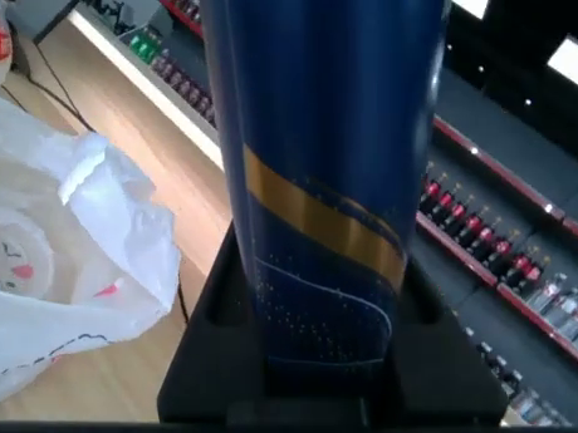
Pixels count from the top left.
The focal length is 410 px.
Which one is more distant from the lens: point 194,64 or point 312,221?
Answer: Looks like point 194,64.
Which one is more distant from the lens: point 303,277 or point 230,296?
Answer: Looks like point 230,296.
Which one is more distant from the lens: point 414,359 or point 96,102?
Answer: Looks like point 96,102.
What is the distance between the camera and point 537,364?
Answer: 180.3 cm, roughly.
